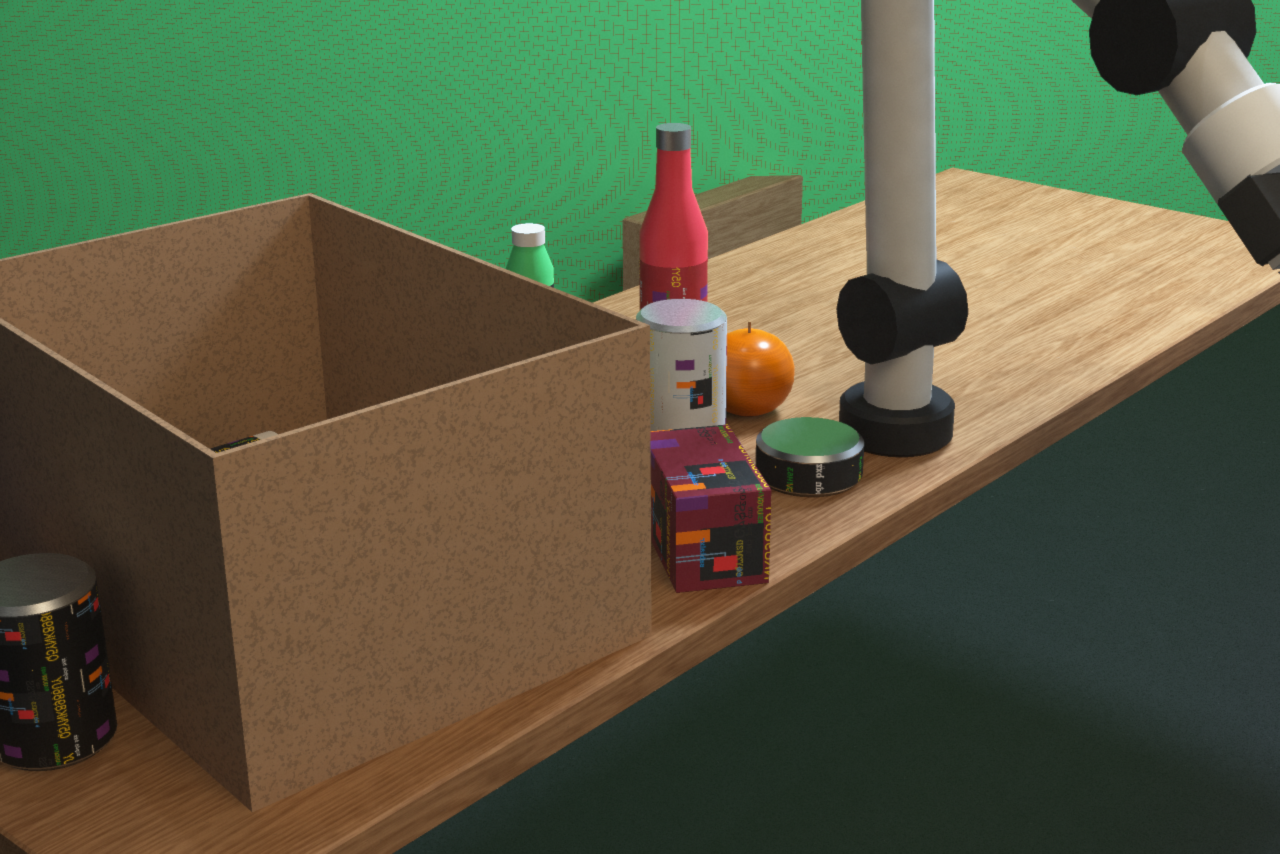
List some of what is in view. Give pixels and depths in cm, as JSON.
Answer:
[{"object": "can", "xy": [810, 456], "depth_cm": 136.9}]

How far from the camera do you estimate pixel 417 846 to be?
224.4 cm

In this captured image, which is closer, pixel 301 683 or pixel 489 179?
pixel 301 683

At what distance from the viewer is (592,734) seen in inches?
97.47

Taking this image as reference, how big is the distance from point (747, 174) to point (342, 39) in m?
0.942

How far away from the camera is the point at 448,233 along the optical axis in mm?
4041

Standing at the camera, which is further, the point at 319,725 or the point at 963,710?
the point at 963,710

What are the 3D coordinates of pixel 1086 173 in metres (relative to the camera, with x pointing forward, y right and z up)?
(4.078, 1.022, 0.580)

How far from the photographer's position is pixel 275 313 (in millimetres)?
1386

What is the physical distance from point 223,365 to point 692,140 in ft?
8.935

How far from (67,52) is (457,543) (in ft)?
10.244

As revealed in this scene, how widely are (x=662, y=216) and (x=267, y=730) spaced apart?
2.222 feet

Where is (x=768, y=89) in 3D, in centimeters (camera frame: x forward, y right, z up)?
(395.6, 28.5, 74.9)

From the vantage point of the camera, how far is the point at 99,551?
108.5cm

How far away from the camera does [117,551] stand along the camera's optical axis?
3.482 feet

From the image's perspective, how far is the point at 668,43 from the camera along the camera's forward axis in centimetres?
390.2

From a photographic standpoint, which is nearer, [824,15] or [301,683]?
[301,683]

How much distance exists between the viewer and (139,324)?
131.2cm
